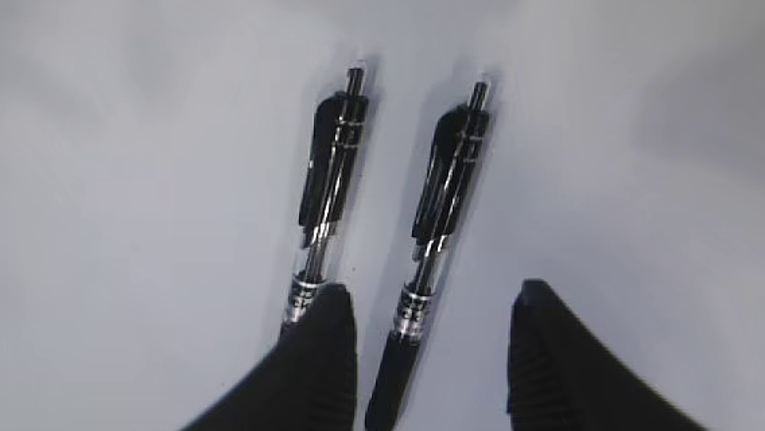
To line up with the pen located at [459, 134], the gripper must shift right.
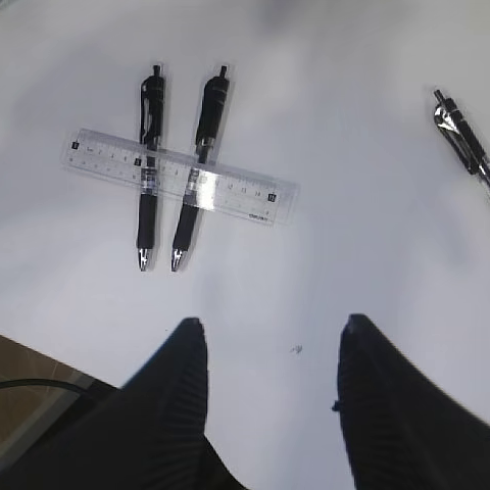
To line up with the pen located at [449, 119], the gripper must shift right.
